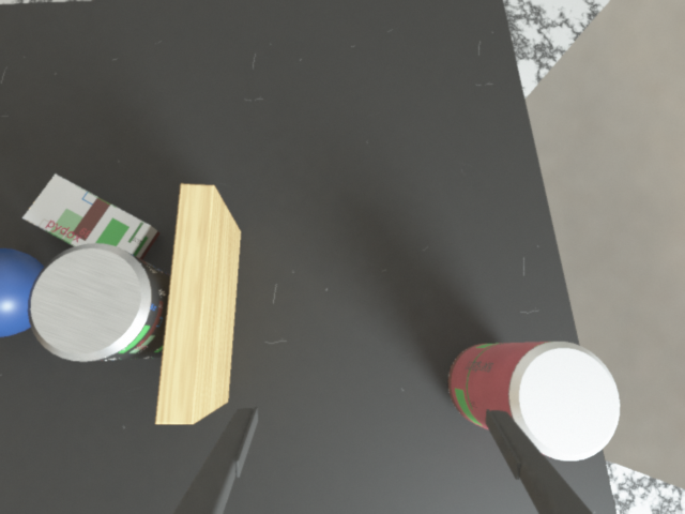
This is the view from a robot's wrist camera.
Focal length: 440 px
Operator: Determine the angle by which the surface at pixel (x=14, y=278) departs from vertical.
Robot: About 42°.
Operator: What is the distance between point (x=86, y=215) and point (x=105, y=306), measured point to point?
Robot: About 14 centimetres.
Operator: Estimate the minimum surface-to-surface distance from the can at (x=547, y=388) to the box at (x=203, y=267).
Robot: About 18 centimetres.
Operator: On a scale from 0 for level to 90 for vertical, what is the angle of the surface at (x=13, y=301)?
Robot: About 50°.
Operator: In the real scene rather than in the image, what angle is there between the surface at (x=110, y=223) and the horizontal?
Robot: About 0°.
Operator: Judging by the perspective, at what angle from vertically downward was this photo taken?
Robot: About 13°.
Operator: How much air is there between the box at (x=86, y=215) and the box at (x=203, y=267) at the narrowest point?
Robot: About 5 centimetres.
